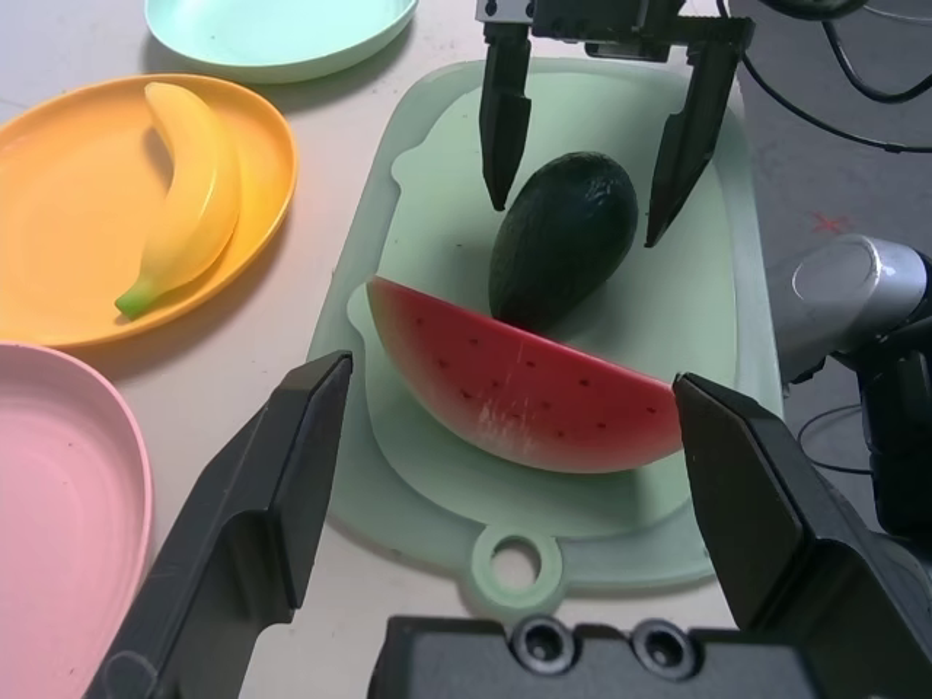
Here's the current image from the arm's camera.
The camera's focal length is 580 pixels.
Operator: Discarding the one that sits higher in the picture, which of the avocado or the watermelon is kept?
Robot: The watermelon
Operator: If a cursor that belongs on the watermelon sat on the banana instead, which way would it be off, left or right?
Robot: Left
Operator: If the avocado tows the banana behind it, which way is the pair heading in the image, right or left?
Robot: Right
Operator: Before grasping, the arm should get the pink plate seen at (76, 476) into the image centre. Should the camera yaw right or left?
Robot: Left
